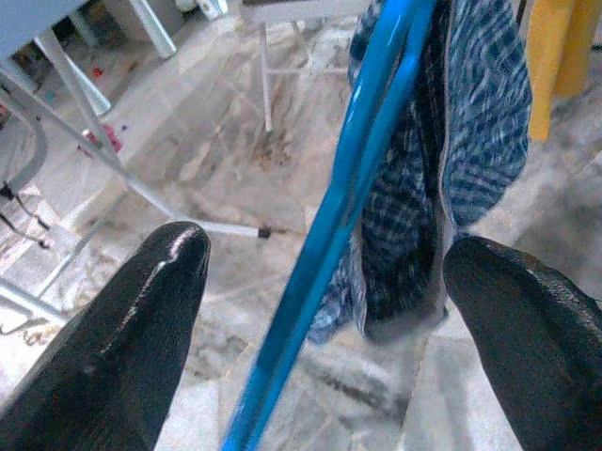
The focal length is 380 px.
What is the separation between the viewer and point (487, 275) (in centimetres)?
8.6

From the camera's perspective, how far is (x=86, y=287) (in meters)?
1.084

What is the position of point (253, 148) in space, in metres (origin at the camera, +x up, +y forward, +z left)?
(0.245, 1.263, 0.169)

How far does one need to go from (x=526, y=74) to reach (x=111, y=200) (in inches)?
51.13

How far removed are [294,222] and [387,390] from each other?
1.580ft

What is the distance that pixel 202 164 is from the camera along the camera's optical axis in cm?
126.9

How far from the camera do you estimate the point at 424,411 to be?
0.732m

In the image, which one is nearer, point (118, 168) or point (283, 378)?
point (283, 378)

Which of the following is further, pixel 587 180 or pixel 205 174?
pixel 205 174

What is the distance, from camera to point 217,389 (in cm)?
83.8

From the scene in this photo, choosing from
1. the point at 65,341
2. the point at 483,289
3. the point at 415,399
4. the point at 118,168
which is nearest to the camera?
the point at 65,341

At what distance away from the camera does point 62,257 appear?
117.7cm

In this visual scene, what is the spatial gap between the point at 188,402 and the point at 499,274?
2.940 feet

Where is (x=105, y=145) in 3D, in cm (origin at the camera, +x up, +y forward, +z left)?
(17.8, 87.2, 45.3)

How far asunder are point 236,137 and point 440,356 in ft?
3.045

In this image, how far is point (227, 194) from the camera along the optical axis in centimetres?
116.6

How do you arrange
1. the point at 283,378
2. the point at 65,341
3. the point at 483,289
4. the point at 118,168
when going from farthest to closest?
the point at 118,168, the point at 283,378, the point at 483,289, the point at 65,341

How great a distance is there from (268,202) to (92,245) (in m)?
0.560

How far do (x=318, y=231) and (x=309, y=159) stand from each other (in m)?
1.086

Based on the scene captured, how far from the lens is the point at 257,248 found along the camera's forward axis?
1027 mm

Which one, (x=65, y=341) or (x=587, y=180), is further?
(x=587, y=180)

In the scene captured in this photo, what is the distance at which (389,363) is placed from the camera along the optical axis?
2.605 feet

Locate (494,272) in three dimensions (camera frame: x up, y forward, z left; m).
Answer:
(-0.011, 0.083, -0.041)
